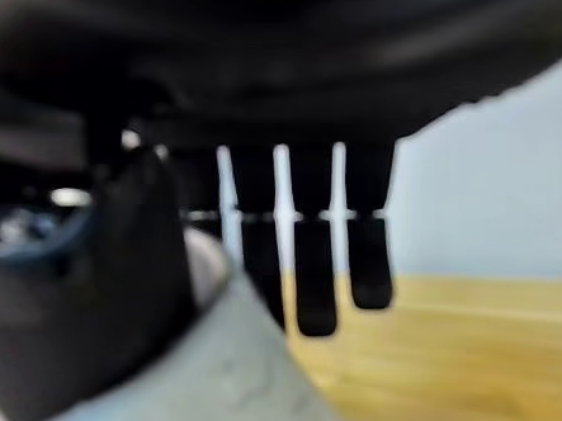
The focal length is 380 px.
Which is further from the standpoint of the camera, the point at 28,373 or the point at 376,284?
the point at 376,284

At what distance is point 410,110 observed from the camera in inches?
2.39

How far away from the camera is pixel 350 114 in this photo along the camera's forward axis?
0.06m

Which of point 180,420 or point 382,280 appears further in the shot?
point 382,280

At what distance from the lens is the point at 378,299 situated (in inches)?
4.79

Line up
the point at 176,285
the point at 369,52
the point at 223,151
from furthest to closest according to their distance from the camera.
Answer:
the point at 223,151 > the point at 176,285 > the point at 369,52

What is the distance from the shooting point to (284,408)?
0.08m

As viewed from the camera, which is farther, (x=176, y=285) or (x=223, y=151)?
(x=223, y=151)

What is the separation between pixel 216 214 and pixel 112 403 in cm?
6.6

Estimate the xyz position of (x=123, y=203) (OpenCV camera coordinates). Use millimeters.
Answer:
(-25, -1, 62)

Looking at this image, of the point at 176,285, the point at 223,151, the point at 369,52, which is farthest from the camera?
the point at 223,151

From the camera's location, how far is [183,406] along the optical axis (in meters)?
0.06

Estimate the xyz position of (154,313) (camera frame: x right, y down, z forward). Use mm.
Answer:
(-22, 18, 68)

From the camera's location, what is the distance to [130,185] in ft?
0.21

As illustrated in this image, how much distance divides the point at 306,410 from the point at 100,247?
0.178ft

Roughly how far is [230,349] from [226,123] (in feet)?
0.14

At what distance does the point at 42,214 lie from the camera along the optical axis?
0.06m

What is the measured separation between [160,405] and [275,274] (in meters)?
0.07

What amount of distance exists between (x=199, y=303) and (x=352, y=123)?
0.05m

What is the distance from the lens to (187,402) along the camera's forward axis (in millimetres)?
65

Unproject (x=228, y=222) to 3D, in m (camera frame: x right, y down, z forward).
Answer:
(-0.017, 0.004, 0.122)

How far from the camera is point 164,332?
0.07 metres
